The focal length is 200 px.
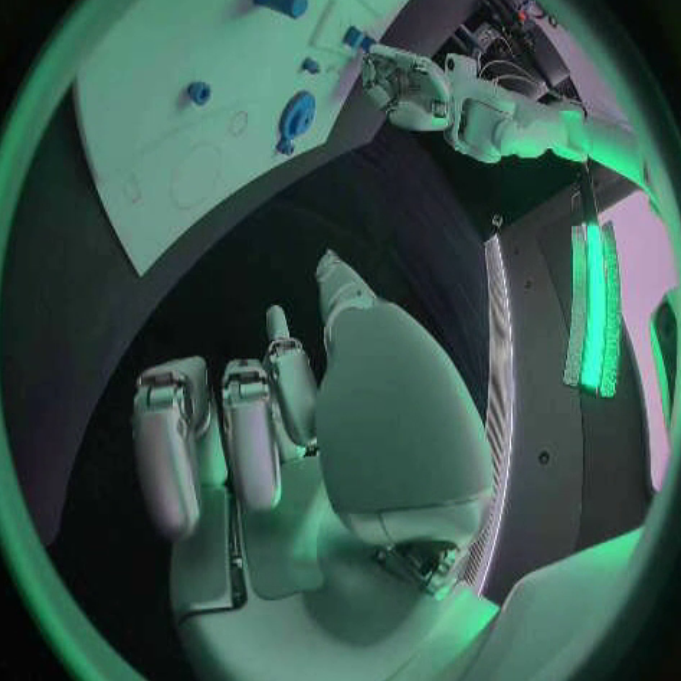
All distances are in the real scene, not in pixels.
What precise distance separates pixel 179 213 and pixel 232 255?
14.5 centimetres

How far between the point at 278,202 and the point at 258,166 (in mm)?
142

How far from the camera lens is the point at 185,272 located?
8.89 inches

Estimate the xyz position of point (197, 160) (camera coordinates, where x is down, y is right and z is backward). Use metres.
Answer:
(-0.139, -0.135, -0.124)

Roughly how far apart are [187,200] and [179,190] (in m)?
0.020

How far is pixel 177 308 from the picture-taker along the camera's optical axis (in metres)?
0.222

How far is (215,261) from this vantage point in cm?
26.5

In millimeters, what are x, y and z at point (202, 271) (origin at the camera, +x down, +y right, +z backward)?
(-87, -216, -249)

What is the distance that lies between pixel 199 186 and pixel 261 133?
93mm

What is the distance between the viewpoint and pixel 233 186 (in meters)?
0.203

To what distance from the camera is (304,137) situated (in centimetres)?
26.0

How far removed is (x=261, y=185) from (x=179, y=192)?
18.6cm

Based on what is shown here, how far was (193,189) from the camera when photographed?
0.143m

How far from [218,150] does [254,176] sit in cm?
9.7

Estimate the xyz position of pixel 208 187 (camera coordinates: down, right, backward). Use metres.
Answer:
(-0.139, -0.149, -0.162)

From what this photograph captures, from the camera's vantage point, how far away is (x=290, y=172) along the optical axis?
337 millimetres

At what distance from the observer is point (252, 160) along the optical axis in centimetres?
20.0

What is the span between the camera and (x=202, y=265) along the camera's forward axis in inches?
9.79
